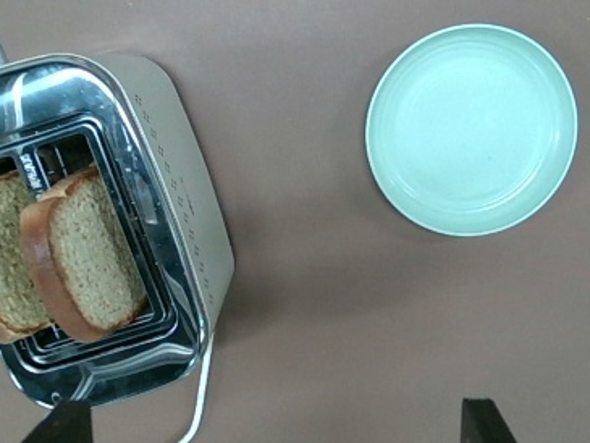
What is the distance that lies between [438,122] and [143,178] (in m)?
0.29

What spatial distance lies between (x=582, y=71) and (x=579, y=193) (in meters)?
0.12

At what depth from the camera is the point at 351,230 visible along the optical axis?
62.1 centimetres

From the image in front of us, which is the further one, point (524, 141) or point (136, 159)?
point (524, 141)

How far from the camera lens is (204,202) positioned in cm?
54.5

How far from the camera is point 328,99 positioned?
0.59 meters

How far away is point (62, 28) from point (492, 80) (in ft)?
1.32

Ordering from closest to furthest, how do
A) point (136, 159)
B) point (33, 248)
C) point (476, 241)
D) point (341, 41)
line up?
point (33, 248), point (136, 159), point (341, 41), point (476, 241)

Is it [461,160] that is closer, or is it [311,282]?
[461,160]

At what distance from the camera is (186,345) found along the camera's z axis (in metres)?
0.46

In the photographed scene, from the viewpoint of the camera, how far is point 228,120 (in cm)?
59.4

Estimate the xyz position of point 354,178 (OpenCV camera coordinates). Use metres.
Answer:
(0.058, -0.042, 0.607)

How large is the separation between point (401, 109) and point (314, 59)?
95 mm

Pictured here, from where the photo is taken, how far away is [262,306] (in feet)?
2.11

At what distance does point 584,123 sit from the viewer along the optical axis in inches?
23.17

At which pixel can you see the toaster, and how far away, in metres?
[178,185], 0.475 metres

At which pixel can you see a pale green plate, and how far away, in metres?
(472, 128), 0.587 metres

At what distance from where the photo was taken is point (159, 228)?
43.8cm

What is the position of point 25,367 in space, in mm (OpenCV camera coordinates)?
(-193, 104, 462)
